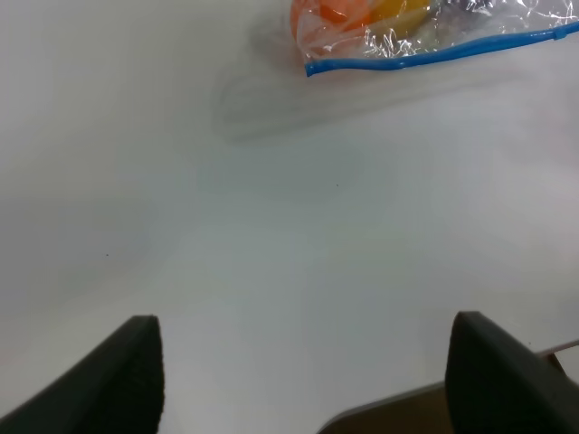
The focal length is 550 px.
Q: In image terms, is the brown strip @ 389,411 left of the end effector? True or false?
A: False
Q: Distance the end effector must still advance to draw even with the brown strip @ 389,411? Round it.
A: Something like 18 cm.
